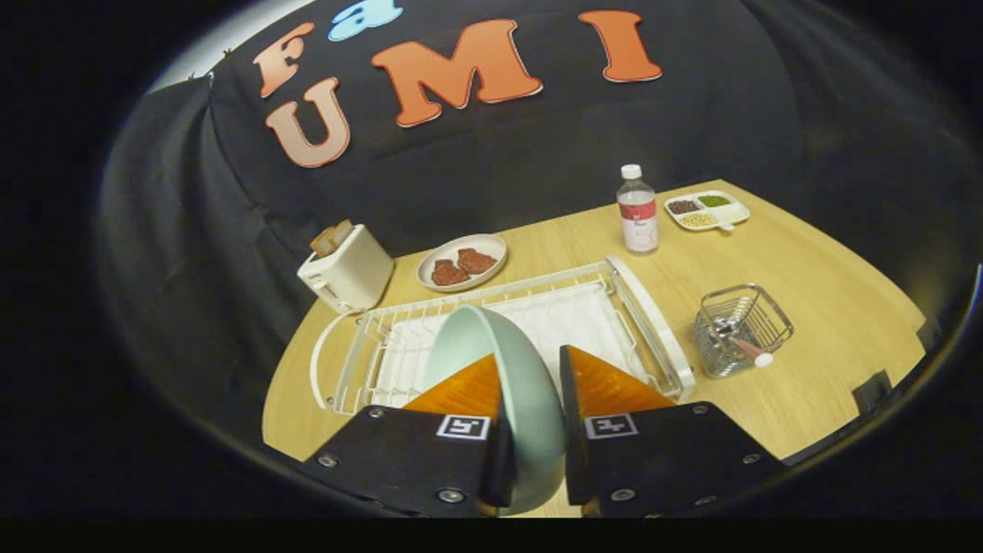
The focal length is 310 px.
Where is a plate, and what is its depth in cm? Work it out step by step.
Position in the image: (486, 244)
Edges: (418, 278), (506, 249)
Span in pixels = √((506 - 418)² + (278 - 249)²) = 93 px
Real span ≈ 19.7 cm
Distance from the camera = focal length · real span / span in pixels = 310 · 19.7 / 93 = 65.7 cm
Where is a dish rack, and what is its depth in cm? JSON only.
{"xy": [586, 307], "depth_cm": 44.9}
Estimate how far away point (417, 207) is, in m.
0.744
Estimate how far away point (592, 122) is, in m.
0.596
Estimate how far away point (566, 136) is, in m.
0.621
